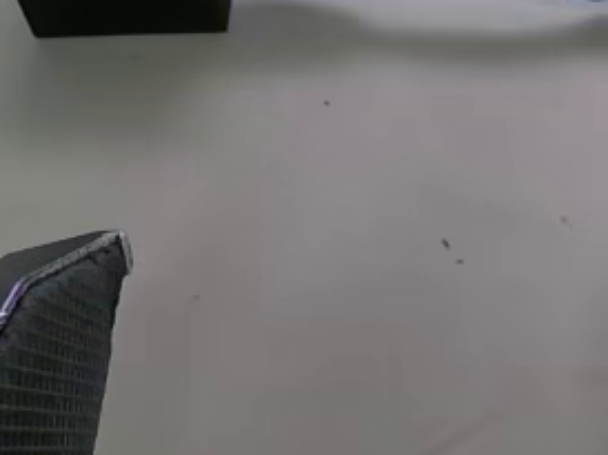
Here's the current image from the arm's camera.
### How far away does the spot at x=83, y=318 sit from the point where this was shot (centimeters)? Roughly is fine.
9 cm

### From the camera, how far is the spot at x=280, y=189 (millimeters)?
169 mm

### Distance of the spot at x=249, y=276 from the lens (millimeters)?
156 mm

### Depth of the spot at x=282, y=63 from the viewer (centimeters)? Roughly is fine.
19 cm

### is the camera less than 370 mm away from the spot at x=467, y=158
yes

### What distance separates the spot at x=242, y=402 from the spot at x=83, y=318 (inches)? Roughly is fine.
2 in

